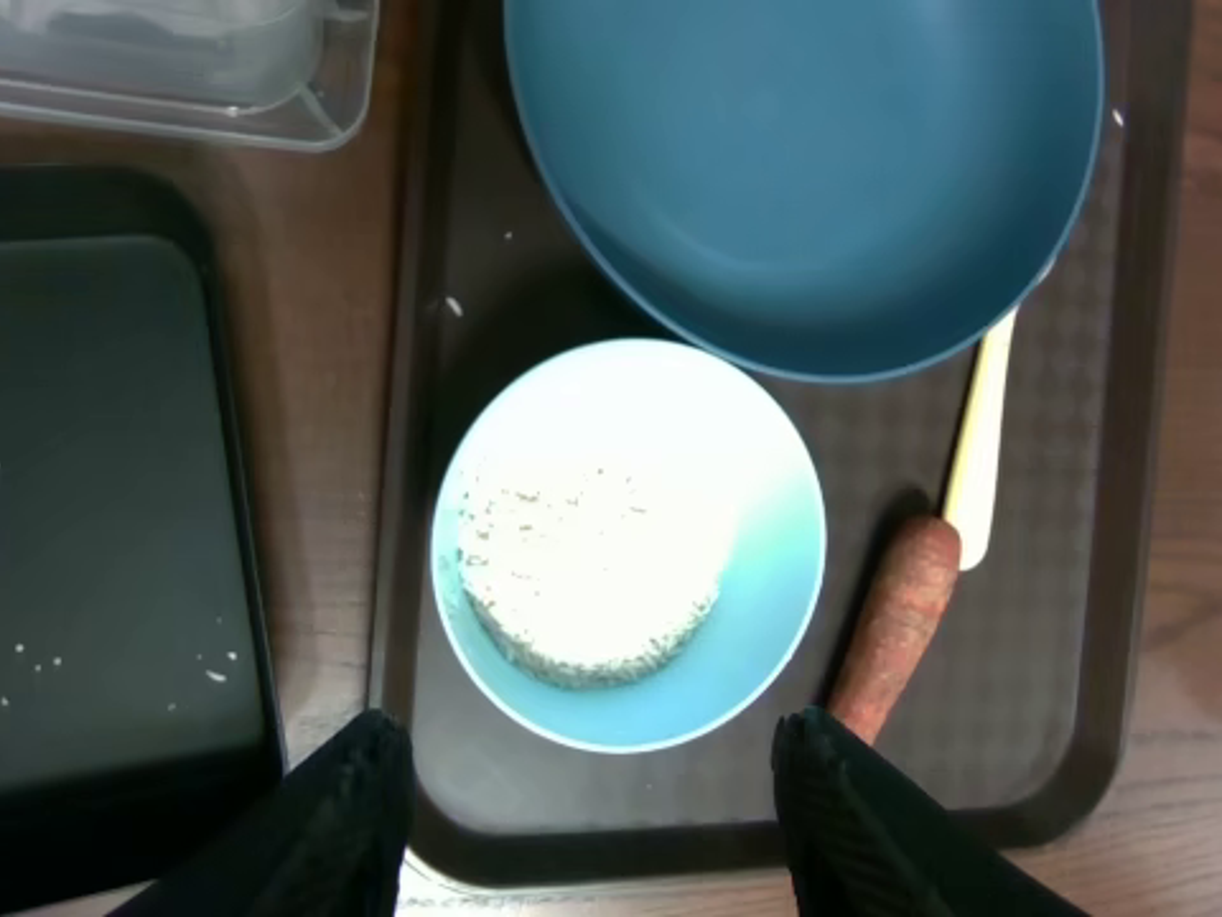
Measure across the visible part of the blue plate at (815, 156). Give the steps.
Real size ≈ 17.4 cm
Edges: (551, 191), (1083, 191)
Size in the image = 1083 − 551 = 532 px
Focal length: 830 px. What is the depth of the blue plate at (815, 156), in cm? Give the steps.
Distance from the camera = focal length × real size ÷ size in the image = 830 × 17.4 ÷ 532 = 27.1 cm
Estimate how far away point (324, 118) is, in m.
0.254
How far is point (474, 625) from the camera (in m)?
0.251
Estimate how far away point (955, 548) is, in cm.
29.3
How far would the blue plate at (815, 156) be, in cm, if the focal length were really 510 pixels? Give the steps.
Distance from the camera = focal length × real size ÷ size in the image = 510 × 17.4 ÷ 532 = 16.7 cm
